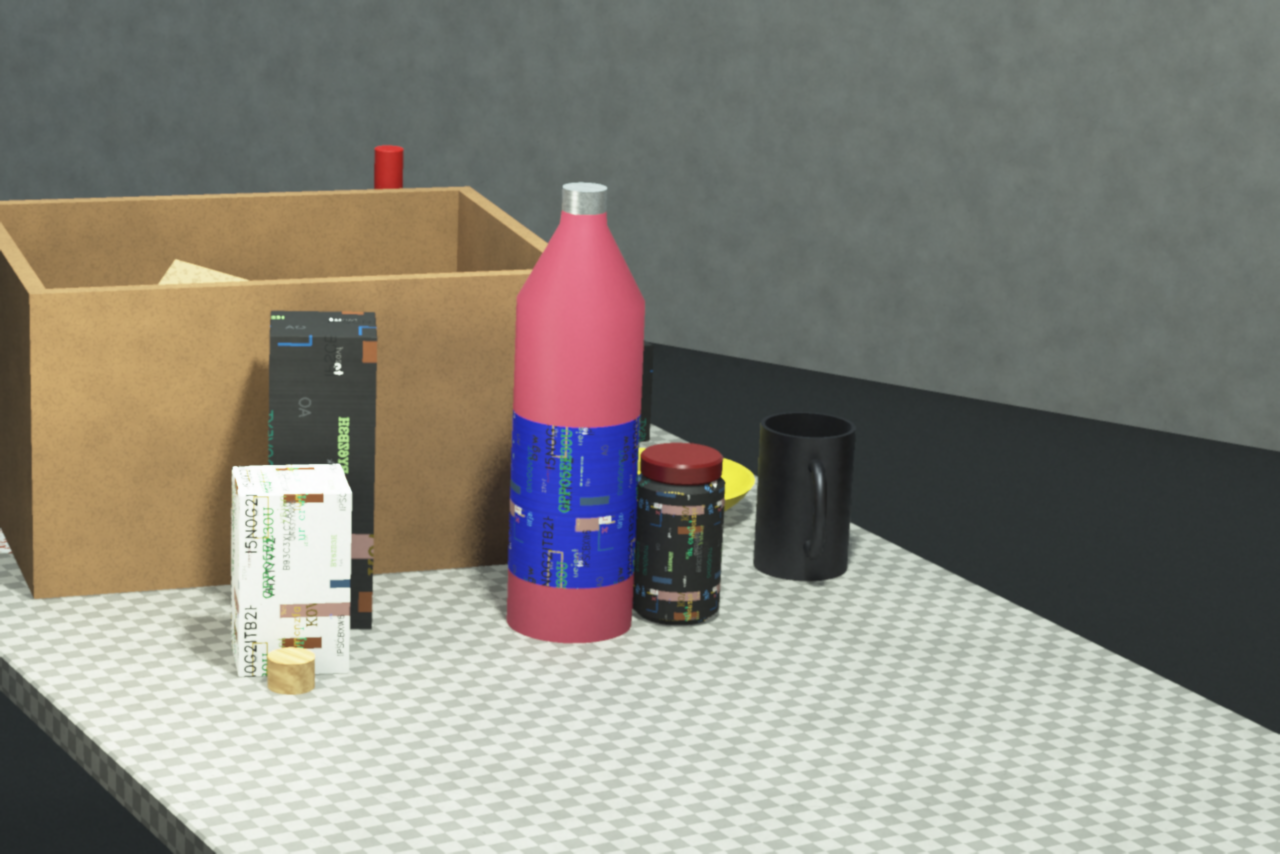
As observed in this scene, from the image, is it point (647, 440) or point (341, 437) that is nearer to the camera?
point (341, 437)

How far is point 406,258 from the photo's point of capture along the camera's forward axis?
8.200 ft

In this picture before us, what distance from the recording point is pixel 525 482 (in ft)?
6.944

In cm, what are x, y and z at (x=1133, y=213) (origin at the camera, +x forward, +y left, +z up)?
(522.4, -83.2, 36.0)

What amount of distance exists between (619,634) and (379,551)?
20.8 centimetres

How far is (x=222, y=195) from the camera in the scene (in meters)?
2.442

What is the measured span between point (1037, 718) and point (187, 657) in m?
0.567

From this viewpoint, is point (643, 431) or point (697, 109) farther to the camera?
point (697, 109)

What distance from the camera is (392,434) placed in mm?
2228

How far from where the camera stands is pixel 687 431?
16.953 ft

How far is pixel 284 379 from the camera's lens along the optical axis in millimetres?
2087

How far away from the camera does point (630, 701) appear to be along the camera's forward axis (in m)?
2.033

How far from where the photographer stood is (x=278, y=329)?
6.865 feet

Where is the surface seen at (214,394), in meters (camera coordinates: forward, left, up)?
(2.175, 0.299, 0.023)

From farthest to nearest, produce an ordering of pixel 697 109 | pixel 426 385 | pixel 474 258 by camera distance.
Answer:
pixel 697 109 → pixel 474 258 → pixel 426 385

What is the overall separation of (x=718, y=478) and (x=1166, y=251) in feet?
10.434

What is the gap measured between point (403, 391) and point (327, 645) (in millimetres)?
244

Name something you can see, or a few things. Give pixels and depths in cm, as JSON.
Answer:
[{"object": "box", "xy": [290, 565], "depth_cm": 203.0}, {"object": "jar", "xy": [679, 534], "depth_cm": 215.2}]
